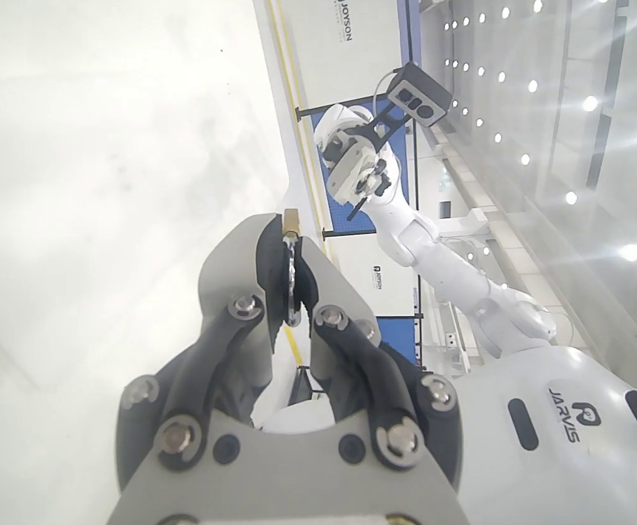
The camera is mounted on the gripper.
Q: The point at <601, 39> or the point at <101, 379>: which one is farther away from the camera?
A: point at <601, 39>
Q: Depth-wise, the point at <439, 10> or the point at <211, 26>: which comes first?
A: point at <211, 26>
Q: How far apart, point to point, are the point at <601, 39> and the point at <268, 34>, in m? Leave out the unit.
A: 4.13
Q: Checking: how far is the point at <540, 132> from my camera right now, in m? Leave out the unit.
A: 4.77
